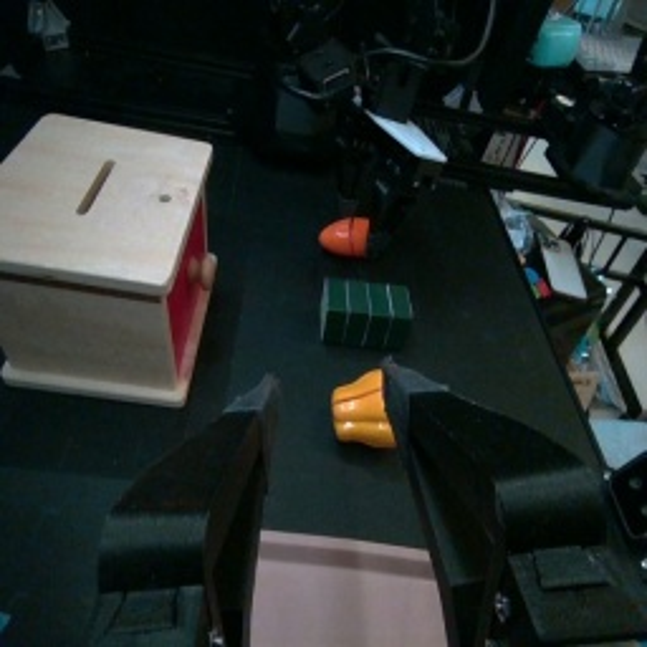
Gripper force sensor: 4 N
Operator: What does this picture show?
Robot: A robot gripper is over a dark tabletop that holds a wooden box and a few small colourful objects, with another robotic device in the background.
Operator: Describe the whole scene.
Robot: Two black gripper fingers reach over a dark table towards a yellow-orange pepper-shaped object, with a flat pale pink surface below it. Beyond it are a dark green block with pale lines and an orange rounded object by a black mechanism, and a pale wooden box with a slot in its top stands on the left. Shelves and assorted clutter are visible past the table on the right.
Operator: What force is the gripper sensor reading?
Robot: 4 N
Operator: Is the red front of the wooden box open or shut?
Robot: It looks shut.
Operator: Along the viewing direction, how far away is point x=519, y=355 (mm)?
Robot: 422mm
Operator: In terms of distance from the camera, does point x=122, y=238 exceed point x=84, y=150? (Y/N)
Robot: N
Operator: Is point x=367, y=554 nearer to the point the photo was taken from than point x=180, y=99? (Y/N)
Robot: Y
